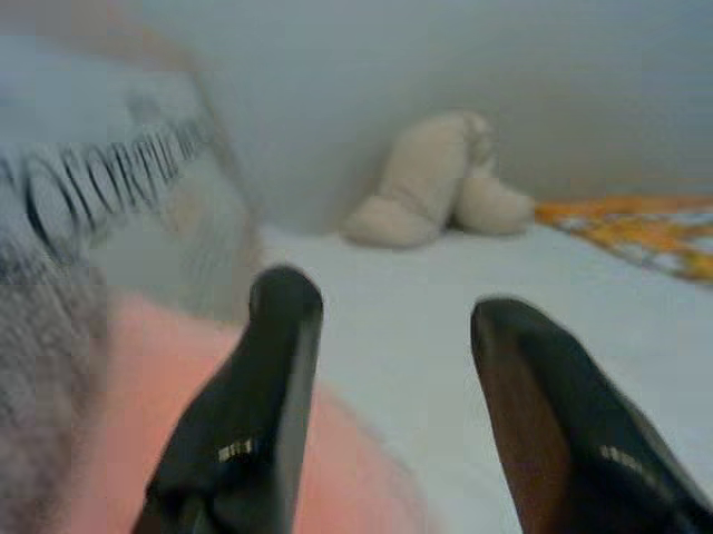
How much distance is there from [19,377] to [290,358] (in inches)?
8.07

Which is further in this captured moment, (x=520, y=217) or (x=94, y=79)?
(x=520, y=217)

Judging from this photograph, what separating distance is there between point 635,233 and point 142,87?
111.3 centimetres

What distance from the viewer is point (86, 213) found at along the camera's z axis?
32.2 cm

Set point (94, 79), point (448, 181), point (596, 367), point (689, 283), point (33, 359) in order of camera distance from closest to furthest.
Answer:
point (596, 367) → point (33, 359) → point (94, 79) → point (689, 283) → point (448, 181)

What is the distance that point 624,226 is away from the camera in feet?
3.850

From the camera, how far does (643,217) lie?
1.242m

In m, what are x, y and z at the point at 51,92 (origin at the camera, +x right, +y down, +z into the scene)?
(-0.223, -0.128, 0.326)

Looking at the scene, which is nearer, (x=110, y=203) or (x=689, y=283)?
(x=110, y=203)

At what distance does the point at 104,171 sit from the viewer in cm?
37.4

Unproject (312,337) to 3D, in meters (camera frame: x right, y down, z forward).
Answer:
(-0.010, 0.014, 0.090)

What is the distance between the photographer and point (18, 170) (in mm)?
256

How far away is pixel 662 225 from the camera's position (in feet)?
3.850

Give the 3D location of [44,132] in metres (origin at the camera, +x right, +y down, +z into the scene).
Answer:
(-0.208, -0.090, 0.296)

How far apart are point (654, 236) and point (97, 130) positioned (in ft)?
3.828

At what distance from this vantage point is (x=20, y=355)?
21.5 cm

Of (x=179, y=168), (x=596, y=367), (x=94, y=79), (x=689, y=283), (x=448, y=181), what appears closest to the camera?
(x=596, y=367)

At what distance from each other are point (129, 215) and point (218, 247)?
31.7cm

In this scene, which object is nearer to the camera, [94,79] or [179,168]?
[94,79]

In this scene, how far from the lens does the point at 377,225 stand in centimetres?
106.4

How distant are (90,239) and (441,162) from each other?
88.9cm

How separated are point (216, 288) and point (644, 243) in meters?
0.958

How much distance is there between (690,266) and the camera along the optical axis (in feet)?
3.013
